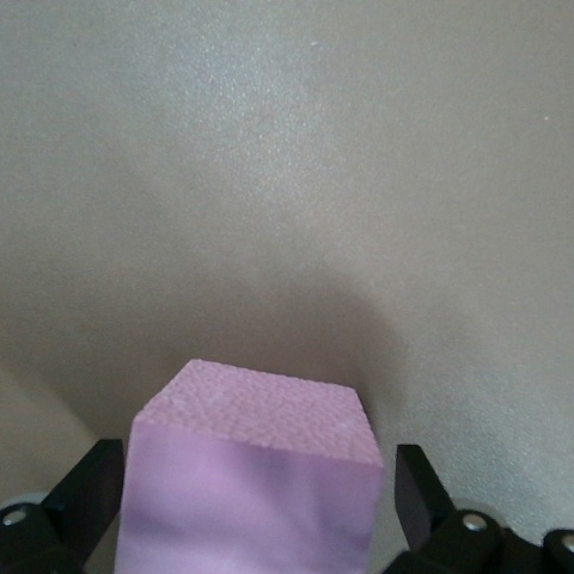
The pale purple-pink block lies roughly 62 millimetres from the fingertips.
